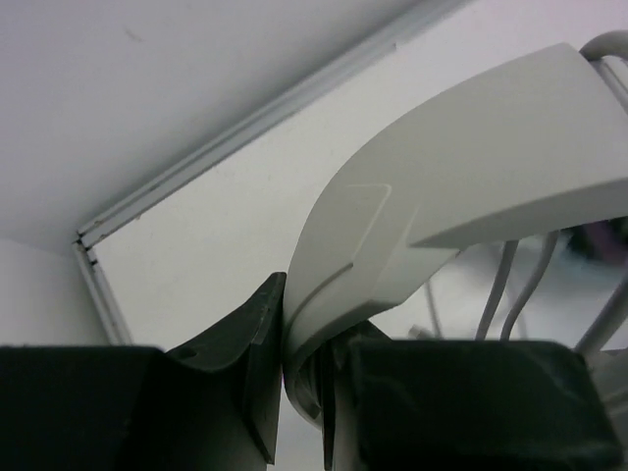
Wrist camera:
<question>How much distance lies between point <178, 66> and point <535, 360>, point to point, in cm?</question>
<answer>60.6 centimeters</answer>
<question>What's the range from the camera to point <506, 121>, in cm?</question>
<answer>7.1 centimeters</answer>
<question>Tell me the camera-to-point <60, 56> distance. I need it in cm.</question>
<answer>44.6 centimeters</answer>
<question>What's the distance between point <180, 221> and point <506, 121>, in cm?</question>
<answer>60.8 centimeters</answer>
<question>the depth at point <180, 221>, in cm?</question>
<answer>62.2 centimeters</answer>
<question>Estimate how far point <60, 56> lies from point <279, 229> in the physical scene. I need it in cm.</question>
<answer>34.7 centimeters</answer>
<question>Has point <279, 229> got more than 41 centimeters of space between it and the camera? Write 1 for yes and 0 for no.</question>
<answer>1</answer>
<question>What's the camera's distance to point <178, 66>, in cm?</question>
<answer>53.8 centimeters</answer>
